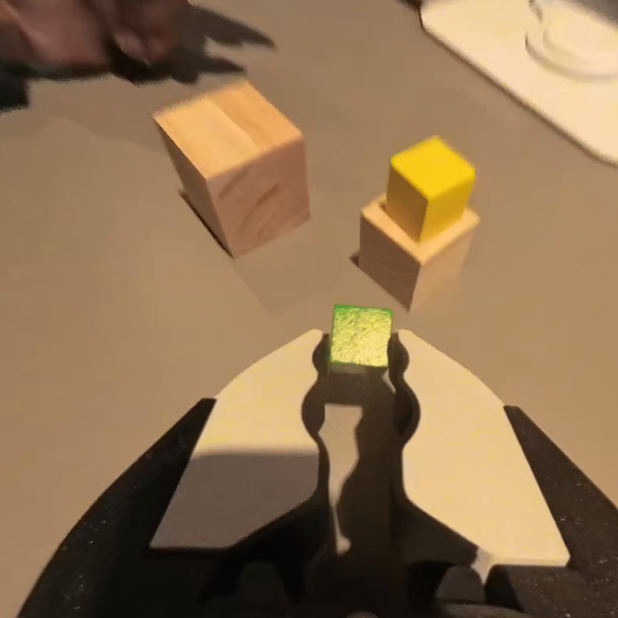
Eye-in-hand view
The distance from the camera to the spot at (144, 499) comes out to 6.9 centimeters.
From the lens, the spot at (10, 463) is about 17.2 centimeters away.
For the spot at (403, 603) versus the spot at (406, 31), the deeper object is the spot at (406, 31).
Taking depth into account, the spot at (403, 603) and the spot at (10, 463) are 16.6 centimeters apart.
